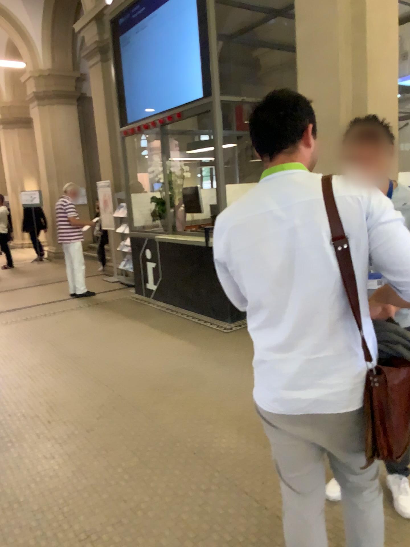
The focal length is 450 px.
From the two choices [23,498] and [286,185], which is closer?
[286,185]

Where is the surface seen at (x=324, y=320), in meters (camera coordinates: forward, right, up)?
(1.26, 0.33, -0.14)

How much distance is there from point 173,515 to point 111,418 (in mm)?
1122

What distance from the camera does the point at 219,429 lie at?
2924mm

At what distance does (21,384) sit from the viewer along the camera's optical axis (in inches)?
151

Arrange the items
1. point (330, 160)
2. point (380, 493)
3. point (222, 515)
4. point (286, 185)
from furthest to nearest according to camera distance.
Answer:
point (330, 160)
point (222, 515)
point (380, 493)
point (286, 185)

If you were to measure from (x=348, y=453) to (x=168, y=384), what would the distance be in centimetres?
236

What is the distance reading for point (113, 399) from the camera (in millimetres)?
3457

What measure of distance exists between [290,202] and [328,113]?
3685 millimetres

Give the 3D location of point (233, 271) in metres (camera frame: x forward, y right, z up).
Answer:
(1.37, 0.08, 0.00)

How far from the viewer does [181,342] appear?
468 centimetres

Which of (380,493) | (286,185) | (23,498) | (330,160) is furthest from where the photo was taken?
(330,160)

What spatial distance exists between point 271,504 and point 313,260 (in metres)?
1.52

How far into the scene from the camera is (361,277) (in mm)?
1218

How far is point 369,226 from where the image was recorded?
46.5 inches

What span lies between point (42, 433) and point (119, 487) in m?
0.89

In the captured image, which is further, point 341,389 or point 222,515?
point 222,515

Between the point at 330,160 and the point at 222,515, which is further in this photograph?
the point at 330,160

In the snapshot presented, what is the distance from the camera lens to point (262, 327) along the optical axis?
53.7 inches

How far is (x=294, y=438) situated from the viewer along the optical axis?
1420 millimetres

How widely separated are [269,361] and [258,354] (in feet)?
0.20

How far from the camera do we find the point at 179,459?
2.62m

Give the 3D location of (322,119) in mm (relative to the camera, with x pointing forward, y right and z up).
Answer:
(4508, 1170, 1526)
